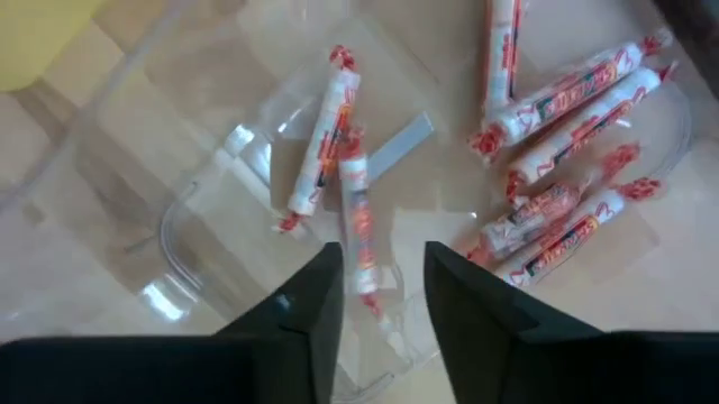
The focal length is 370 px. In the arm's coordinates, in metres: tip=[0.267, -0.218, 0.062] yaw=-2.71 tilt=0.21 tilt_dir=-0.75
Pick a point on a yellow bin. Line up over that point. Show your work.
Yellow bin: pixel (41, 23)
Where the gripper would land: (391, 217)
Error right in the picture ≈ -0.153 m
Error up in the picture ≈ 0.086 m
Picture right, in the arm's axes = (cos(yaw), sin(yaw)) = (cos(-2.71), sin(-2.71)) = (-0.908, -0.418)
Picture up, in the arm's axes = (-sin(yaw), cos(yaw)) = (0.418, -0.908)
Move = error right · picture right + error up · picture up = -0.153 · (-0.908, -0.418) + 0.086 · (0.418, -0.908) = (0.175, -0.014) m
Target = tip + move = (0.267, -0.218) + (0.175, -0.014) = (0.442, -0.232) m
Distance to move = √(0.175² + (-0.014)²) = 0.176 m
Lined up before moving (within 0.02 m)? 0.176 ≥ 0.02, so no
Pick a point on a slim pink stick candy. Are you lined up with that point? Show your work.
Slim pink stick candy: pixel (515, 121)
Where the gripper would land: (391, 217)
Error right in the picture ≈ 0.046 m
Error up in the picture ≈ 0.043 m
Picture right, in the arm's axes = (cos(yaw), sin(yaw)) = (cos(-2.71), sin(-2.71)) = (-0.908, -0.418)
Picture up, in the arm's axes = (-sin(yaw), cos(yaw)) = (0.418, -0.908)
Move = error right · picture right + error up · picture up = 0.046 · (-0.908, -0.418) + 0.043 · (0.418, -0.908) = (-0.024, -0.058) m
Target = tip + move = (0.267, -0.218) + (-0.024, -0.058) = (0.243, -0.276) m
Distance to move = √((-0.024)² + (-0.058)²) = 0.063 m
Lined up (within 0.02 m)? 0.063 ≥ 0.02, so no
